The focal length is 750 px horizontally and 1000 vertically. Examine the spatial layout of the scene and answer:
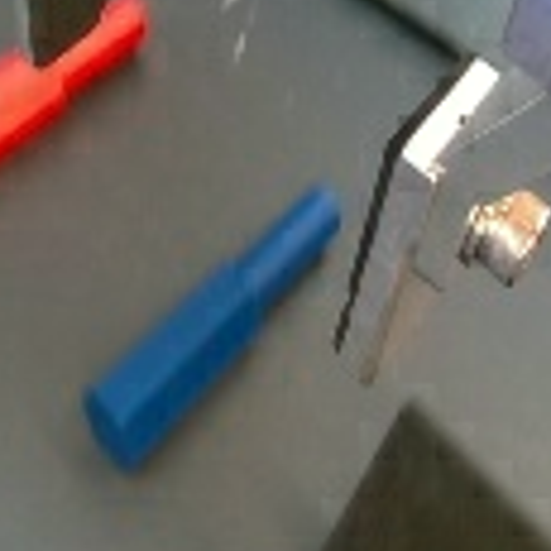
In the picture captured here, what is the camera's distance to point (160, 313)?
0.247 meters

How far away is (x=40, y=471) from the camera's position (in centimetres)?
21.2

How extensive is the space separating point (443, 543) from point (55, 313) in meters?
0.130

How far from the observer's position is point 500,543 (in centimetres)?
18.8

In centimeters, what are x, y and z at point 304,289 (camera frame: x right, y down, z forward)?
(0.9, 0.4, 26.2)

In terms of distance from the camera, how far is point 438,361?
10.07 inches

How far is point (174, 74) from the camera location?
0.309 meters

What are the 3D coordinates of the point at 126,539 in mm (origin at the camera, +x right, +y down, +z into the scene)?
(-42, 56, 207)

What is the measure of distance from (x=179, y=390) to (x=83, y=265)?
5.9 cm

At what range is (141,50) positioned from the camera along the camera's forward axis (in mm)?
314

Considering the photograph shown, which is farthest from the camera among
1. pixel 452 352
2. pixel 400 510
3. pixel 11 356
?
pixel 452 352

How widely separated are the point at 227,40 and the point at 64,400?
15.0 cm

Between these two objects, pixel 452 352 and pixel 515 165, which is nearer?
pixel 515 165

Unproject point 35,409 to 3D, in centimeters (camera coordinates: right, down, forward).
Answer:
(-7.3, 3.1, 22.2)

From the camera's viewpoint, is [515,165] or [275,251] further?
[275,251]

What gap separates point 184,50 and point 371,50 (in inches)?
3.15

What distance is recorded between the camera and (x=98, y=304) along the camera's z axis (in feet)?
0.805

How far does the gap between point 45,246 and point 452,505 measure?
0.480ft

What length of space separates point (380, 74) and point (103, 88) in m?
0.116

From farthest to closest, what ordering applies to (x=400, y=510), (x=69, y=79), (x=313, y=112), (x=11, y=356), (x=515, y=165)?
1. (x=313, y=112)
2. (x=69, y=79)
3. (x=11, y=356)
4. (x=400, y=510)
5. (x=515, y=165)

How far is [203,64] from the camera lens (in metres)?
0.314

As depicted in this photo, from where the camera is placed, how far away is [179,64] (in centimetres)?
31.2

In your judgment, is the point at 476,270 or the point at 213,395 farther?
the point at 476,270
